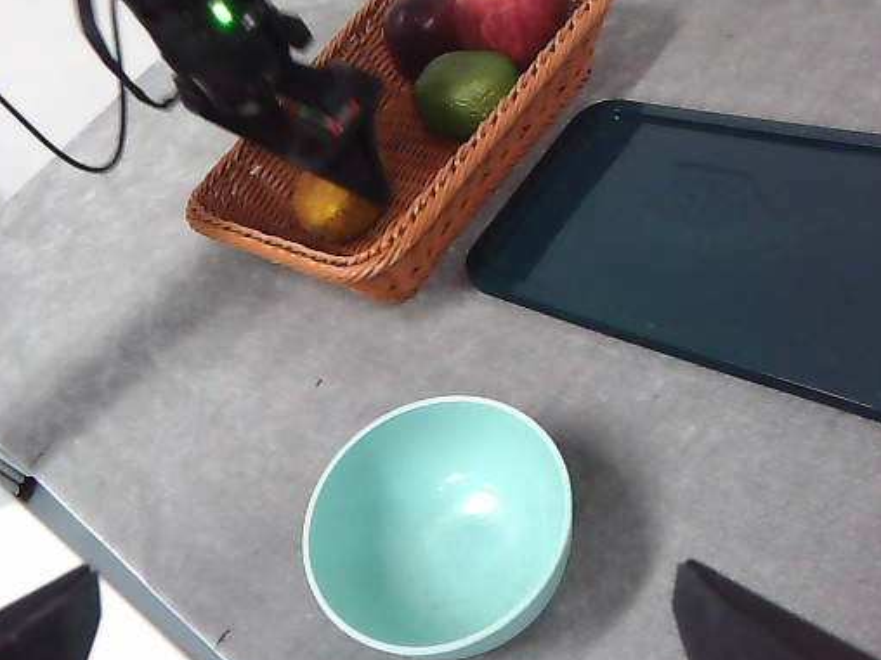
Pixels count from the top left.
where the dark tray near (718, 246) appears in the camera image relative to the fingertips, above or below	above
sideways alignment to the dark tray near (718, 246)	0.175 m right
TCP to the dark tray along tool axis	0.312 m
